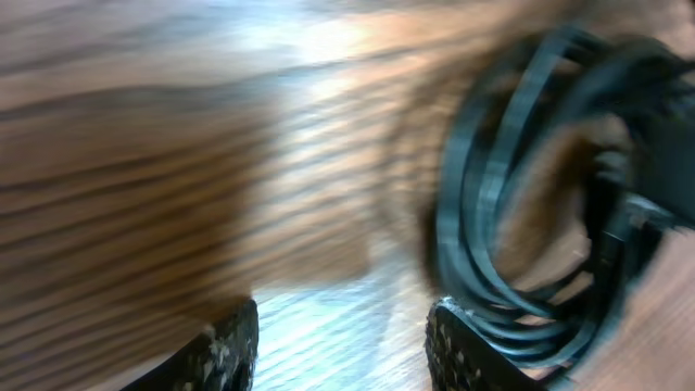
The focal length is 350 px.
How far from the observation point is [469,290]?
4.71 inches

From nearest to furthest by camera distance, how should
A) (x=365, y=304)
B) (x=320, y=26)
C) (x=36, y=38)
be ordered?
(x=36, y=38) < (x=320, y=26) < (x=365, y=304)

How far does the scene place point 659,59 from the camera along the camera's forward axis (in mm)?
120

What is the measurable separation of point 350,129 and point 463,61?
0.043 meters

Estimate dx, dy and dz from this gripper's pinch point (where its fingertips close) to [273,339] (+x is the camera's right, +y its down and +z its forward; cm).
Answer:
(-2.1, 0.8, 0.8)

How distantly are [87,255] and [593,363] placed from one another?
21.9 cm

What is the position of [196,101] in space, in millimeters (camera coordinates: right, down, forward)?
(-35, -22, 82)

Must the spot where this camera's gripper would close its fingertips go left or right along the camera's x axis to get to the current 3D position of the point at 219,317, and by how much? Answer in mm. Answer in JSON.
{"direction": "left", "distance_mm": 34}

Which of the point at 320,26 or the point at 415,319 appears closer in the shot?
the point at 320,26

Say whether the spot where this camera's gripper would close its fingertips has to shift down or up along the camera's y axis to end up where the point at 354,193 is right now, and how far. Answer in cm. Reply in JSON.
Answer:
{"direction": "up", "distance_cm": 3.4}

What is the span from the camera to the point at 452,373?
7.6cm

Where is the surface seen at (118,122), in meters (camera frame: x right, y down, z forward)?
(-0.050, -0.016, 0.077)

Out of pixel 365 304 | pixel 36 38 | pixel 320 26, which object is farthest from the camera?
pixel 365 304

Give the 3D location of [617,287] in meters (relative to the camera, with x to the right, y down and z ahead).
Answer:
(0.096, 0.033, 0.125)

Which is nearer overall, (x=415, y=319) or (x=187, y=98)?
(x=187, y=98)

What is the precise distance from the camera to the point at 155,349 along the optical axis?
9.0cm

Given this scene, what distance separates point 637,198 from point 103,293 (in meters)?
0.159

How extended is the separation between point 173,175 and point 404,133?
0.209 feet

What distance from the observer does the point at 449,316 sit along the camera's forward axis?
8.4 cm

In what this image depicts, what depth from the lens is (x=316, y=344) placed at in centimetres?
11.0

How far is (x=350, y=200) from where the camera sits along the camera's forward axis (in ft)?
0.338

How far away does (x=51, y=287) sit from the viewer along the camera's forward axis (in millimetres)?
78

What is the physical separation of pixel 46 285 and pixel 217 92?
0.058 meters

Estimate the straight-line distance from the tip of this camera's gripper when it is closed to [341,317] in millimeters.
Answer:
16

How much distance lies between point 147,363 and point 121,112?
0.063 metres

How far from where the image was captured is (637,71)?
0.393 ft

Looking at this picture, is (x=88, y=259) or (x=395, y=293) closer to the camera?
(x=88, y=259)
